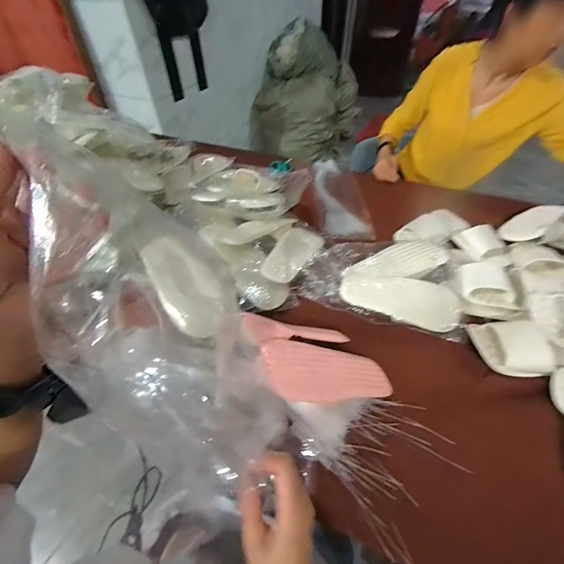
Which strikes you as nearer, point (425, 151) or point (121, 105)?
point (425, 151)

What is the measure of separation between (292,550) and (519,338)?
0.498 m

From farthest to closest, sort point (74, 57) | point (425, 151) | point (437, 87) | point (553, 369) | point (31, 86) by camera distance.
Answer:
point (74, 57) → point (425, 151) → point (437, 87) → point (31, 86) → point (553, 369)

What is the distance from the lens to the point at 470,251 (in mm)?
684

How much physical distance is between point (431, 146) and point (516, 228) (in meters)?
0.490

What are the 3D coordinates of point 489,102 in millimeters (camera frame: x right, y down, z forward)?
(647, -560, 871)

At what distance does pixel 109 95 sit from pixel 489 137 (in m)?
1.770

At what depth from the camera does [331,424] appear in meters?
0.432

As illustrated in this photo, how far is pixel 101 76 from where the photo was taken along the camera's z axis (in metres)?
1.400

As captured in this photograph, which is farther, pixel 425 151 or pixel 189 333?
pixel 425 151

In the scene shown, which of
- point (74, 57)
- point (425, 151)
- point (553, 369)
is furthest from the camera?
point (74, 57)

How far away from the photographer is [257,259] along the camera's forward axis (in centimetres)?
61.7

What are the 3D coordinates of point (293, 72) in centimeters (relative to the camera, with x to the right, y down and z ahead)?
(9.4, -171.6, 228.8)

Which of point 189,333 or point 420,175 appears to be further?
point 420,175

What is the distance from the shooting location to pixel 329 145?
2.594 metres

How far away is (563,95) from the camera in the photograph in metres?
0.780

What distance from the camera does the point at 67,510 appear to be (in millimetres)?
945

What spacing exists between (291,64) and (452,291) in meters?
2.480

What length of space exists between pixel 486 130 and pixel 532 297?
2.213 feet

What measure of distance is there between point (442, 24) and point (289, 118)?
3.857 ft

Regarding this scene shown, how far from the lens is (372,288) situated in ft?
1.938

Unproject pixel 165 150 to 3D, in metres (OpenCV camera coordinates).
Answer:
(-0.393, -0.442, 0.942)

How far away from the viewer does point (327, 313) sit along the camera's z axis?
62.8 centimetres
